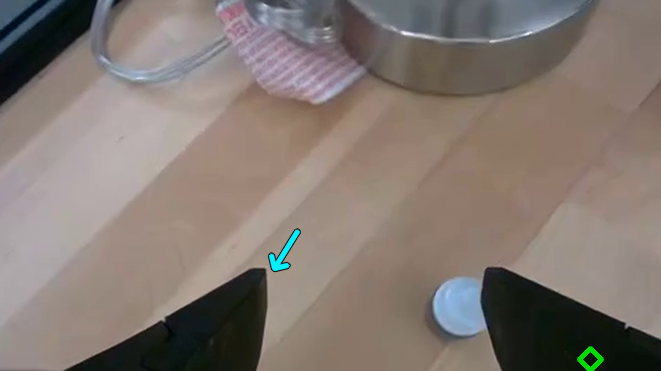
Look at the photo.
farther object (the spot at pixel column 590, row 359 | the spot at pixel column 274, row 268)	the spot at pixel column 274, row 268
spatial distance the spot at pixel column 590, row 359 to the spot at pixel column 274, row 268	0.133 m
